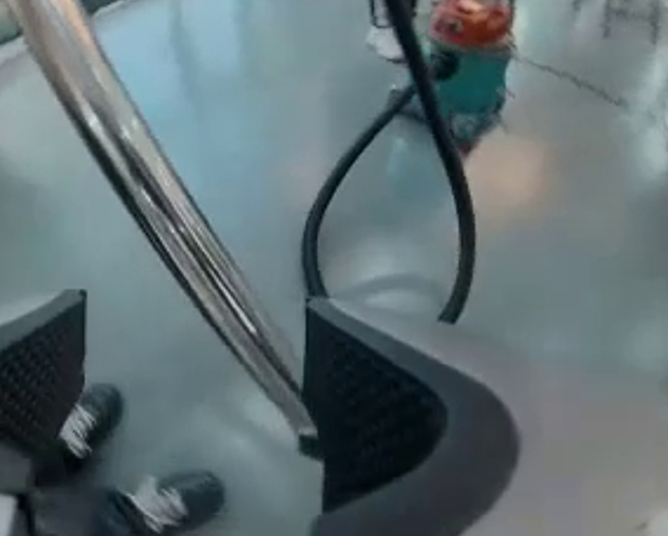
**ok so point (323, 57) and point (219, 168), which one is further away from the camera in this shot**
point (323, 57)

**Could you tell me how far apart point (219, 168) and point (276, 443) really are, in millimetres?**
769

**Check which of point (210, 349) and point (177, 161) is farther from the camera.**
point (177, 161)

